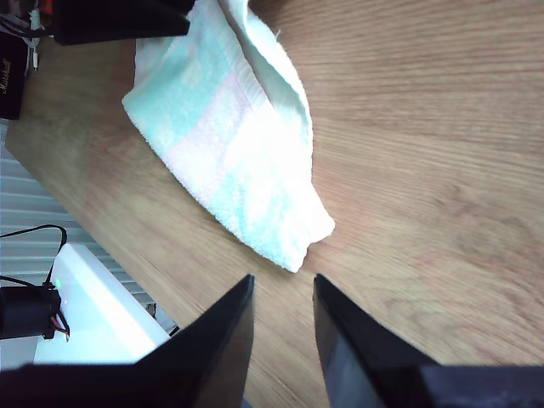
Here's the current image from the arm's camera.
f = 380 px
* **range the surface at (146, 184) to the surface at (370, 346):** 31 centimeters.
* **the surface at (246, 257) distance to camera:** 25 centimeters.
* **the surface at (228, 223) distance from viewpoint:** 24 centimeters.
